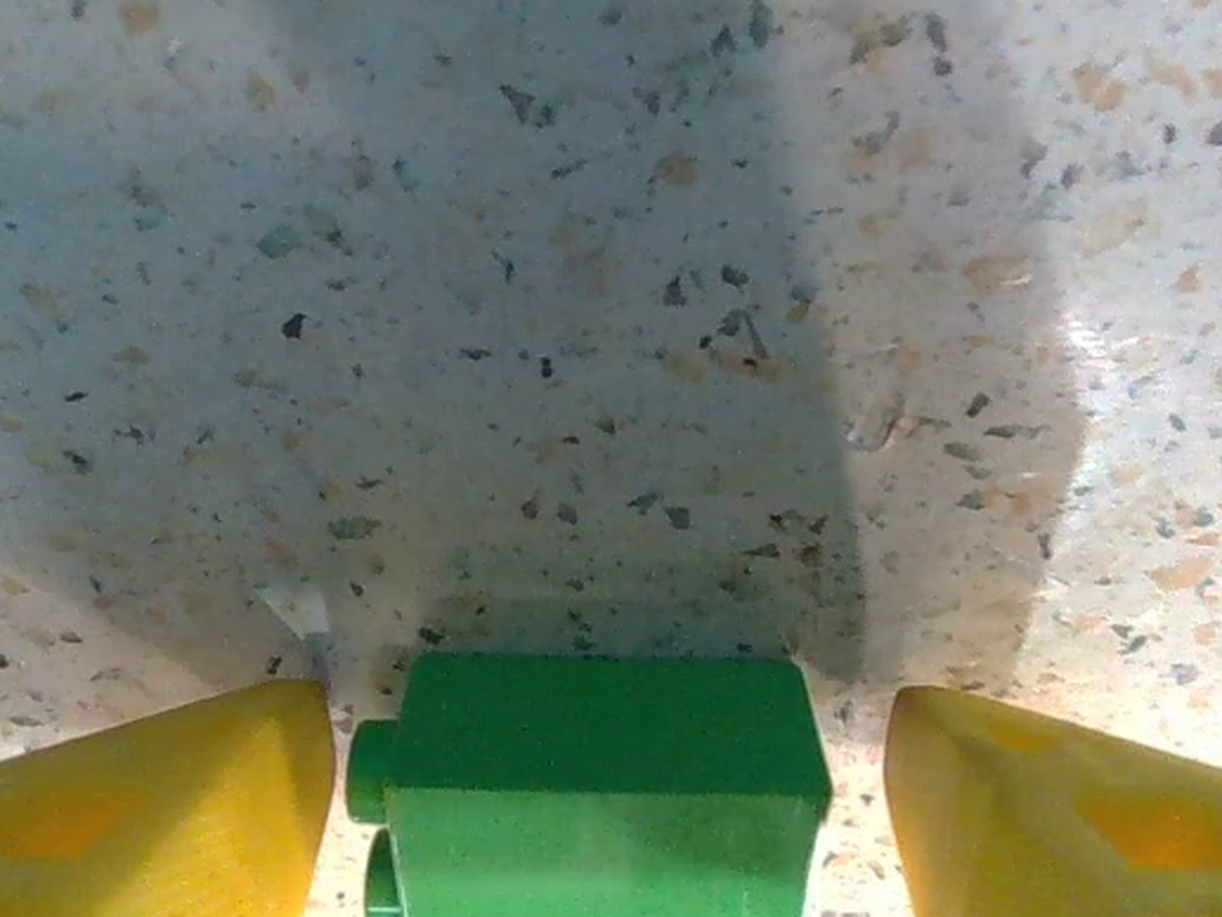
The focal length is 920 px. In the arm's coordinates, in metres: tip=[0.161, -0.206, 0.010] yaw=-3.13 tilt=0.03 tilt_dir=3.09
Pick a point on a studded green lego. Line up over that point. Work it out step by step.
Studded green lego: at (594, 809)
Spot straight below the gripper: (605, 733)
Offset right in the image ≈ -0.001 m
Offset up in the image ≈ 0.005 m, after correcting for the viewing angle (in raw pixels, the point is below the landing spot)
Image right, in the arm's axes = (cos(yaw), sin(yaw)) = (cos(-3.13), sin(-3.13)) = (-1.000, -0.012)
Image up, in the arm's axes = (-sin(yaw), cos(yaw)) = (0.012, -1.000)
Move = offset right * image right + offset up * image up = -0.001 * (-1.000, -0.012) + 0.005 * (0.012, -1.000) = (0.001, -0.005) m
New position = tip + move = (0.161, -0.206) + (0.001, -0.005) = (0.162, -0.211) m
Length of the move = sqrt(0.001^2 + (-0.005)^2) = 0.005 m
Lined up to begin with (within 0.02 m)? 0.005 < 0.02, so yes
